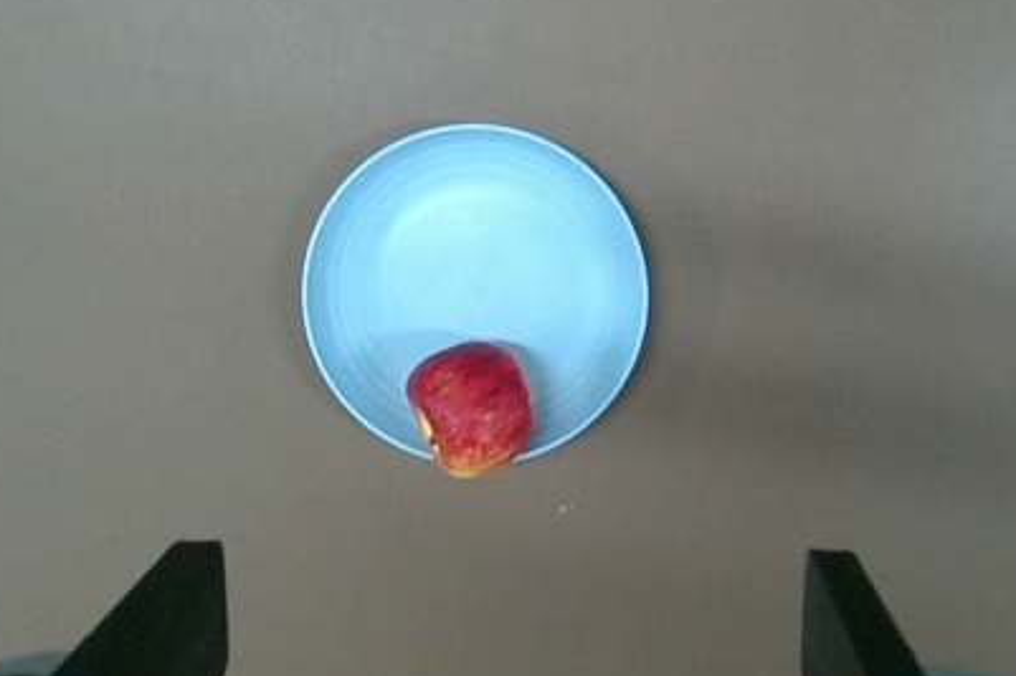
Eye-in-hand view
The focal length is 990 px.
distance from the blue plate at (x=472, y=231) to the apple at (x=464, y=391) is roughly 102mm
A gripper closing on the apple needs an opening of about 60mm.
